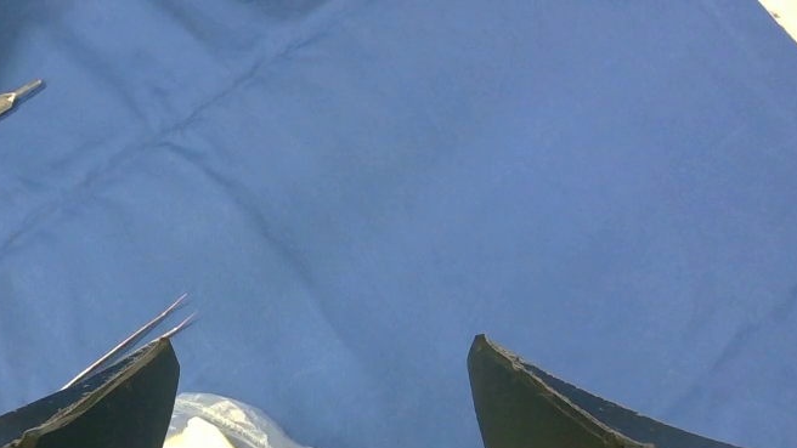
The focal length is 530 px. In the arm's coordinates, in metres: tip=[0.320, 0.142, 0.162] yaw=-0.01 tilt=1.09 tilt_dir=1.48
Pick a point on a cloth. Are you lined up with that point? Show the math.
Cloth: at (406, 175)
Where the gripper would land, going straight down: (284, 373)
Offset right in the image ~ 0.073 m
Offset up in the image ~ 0.122 m
Image right, in the arm's axes = (cos(yaw), sin(yaw)) = (cos(-0.01), sin(-0.01)) = (1.000, -0.010)
Image up, in the arm's axes = (-sin(yaw), cos(yaw)) = (0.010, 1.000)
Move = offset right * image right + offset up * image up = 0.073 * (1.000, -0.010) + 0.122 * (0.010, 1.000) = (0.074, 0.121) m
New position = tip + move = (0.320, 0.142) + (0.074, 0.121) = (0.394, 0.263) m
Length of the move = sqrt(0.074**2 + 0.121**2) = 0.142 m
Lined up (within 0.02 m)? 0.142 >= 0.02, so no
